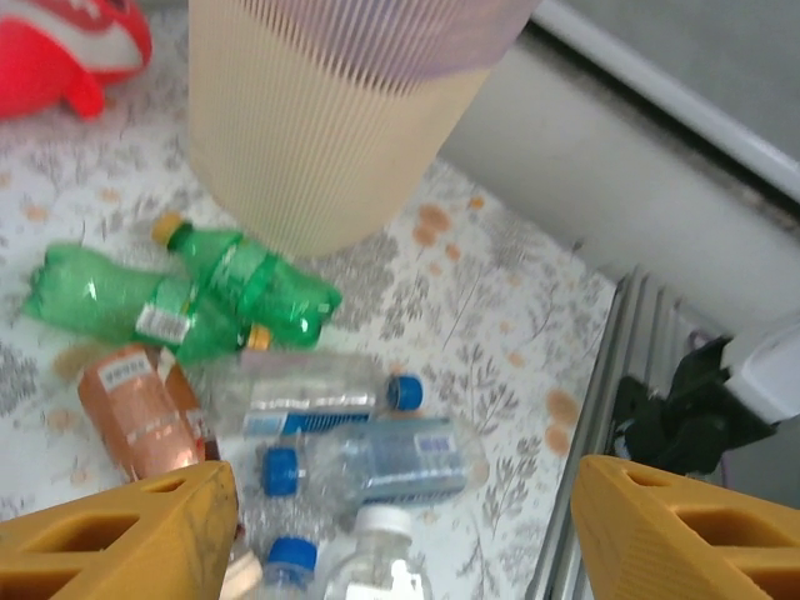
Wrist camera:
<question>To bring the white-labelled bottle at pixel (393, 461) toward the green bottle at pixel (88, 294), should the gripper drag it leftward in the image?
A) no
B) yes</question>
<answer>B</answer>
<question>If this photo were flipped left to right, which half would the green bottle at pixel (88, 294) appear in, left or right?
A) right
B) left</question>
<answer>A</answer>
